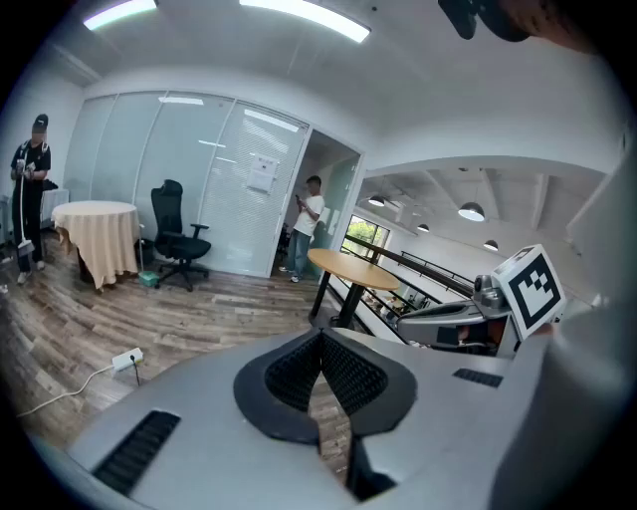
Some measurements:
How far is point 310,212 away from point 192,309, in centimetres?
about 188 centimeters
How far is point 318,320 from point 271,255, in centimetres?
about 116 centimeters
the depth at point 192,309, in centimetres?
about 111 centimeters
Not the pixel distance, the real one: how far is point 357,322 from point 427,238, in centimetres?
about 643 centimeters
Which is closer to where the photo was taken from, point 259,207 or point 427,238?
point 259,207
What distance separates point 271,255 from the camera, in centimetres?
about 217 centimeters
quick check: point 318,320 or point 310,212 closer to cam?
point 318,320
what is distance of point 357,322 to the camera
[centimetres]
about 181 centimeters
